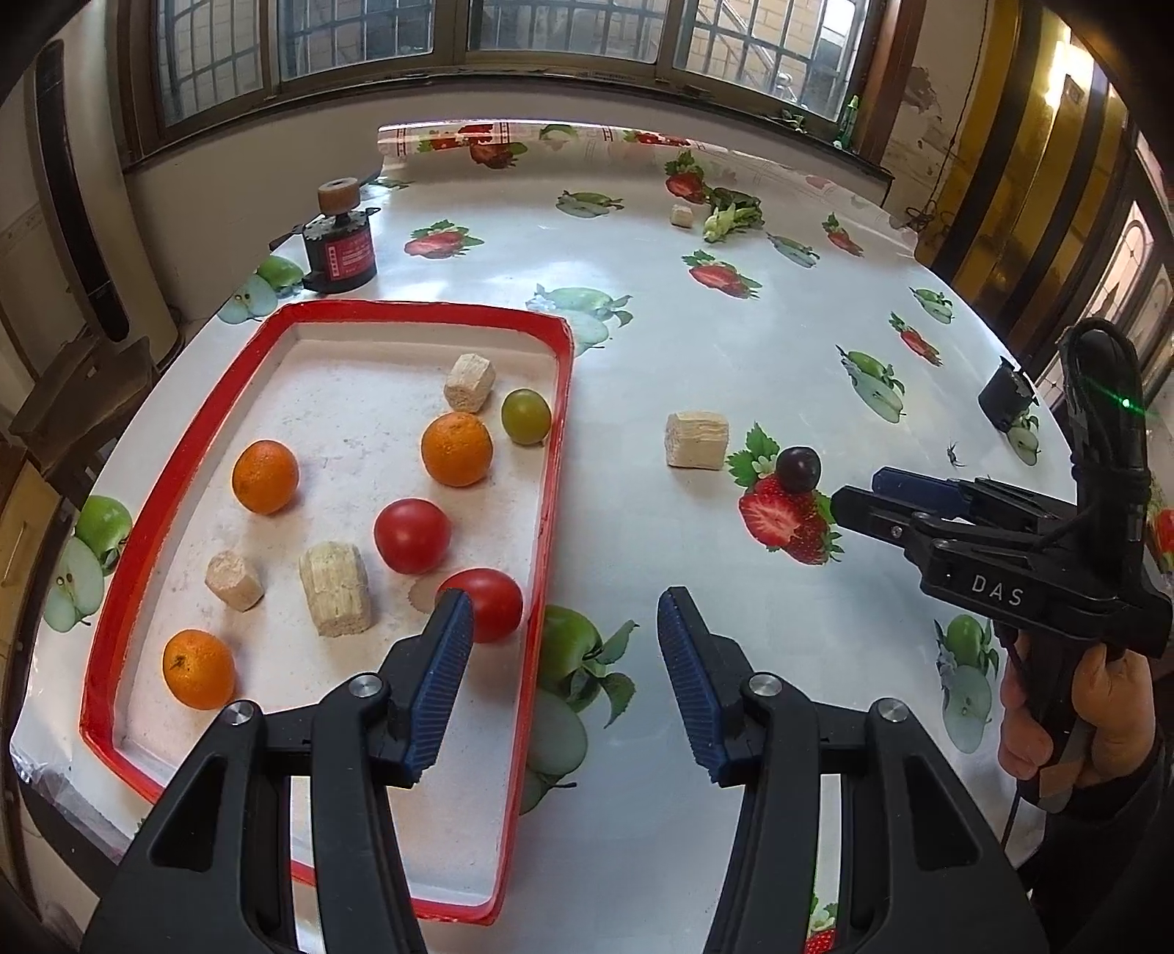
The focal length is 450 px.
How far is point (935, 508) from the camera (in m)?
0.173
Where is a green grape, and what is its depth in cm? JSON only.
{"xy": [523, 409], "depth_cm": 22.1}
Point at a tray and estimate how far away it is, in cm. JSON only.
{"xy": [344, 382], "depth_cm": 25.0}
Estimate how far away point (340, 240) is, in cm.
28.1
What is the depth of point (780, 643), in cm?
18.5
